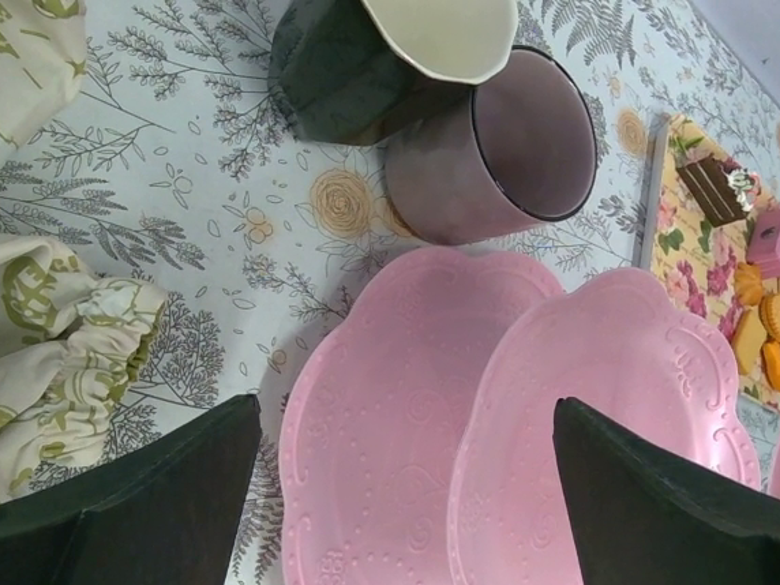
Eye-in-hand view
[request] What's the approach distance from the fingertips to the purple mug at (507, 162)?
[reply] 8.8 inches
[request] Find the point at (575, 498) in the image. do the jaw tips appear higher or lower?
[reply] higher
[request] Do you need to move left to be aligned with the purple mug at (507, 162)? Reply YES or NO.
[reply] NO
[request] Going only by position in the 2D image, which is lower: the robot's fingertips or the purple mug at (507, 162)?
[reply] the robot's fingertips
